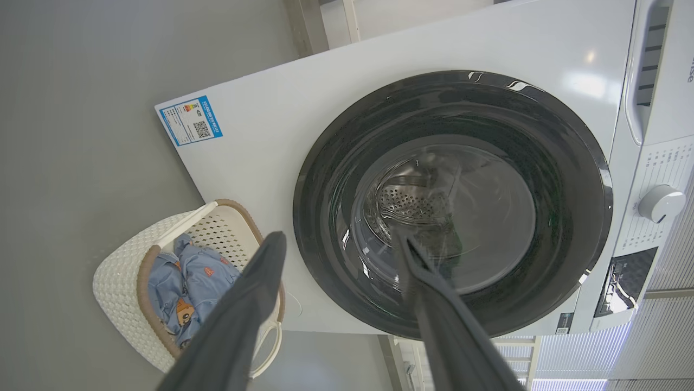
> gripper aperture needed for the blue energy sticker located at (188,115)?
2.5 in
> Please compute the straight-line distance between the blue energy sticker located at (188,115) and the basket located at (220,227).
7.6 in
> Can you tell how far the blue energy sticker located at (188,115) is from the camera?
16.6 in
